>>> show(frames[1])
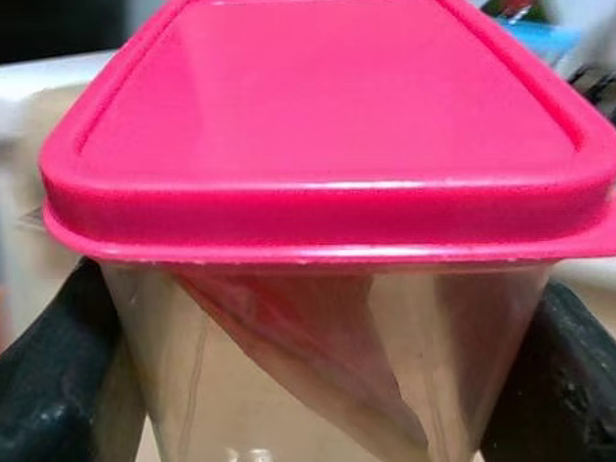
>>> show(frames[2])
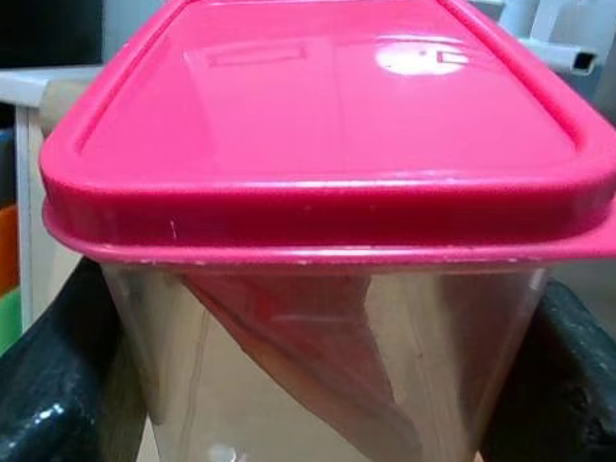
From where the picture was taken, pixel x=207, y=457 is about 9 cm away.
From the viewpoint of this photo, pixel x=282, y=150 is 6 cm away.
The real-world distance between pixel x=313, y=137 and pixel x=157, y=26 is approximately 5 cm.
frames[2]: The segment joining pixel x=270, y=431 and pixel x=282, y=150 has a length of 5 cm.
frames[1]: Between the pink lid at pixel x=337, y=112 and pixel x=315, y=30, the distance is 3 cm.
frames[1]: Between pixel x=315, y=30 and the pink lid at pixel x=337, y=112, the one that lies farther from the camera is pixel x=315, y=30.
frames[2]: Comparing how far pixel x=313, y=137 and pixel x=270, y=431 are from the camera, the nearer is pixel x=313, y=137.
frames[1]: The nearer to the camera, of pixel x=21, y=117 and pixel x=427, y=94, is pixel x=427, y=94.
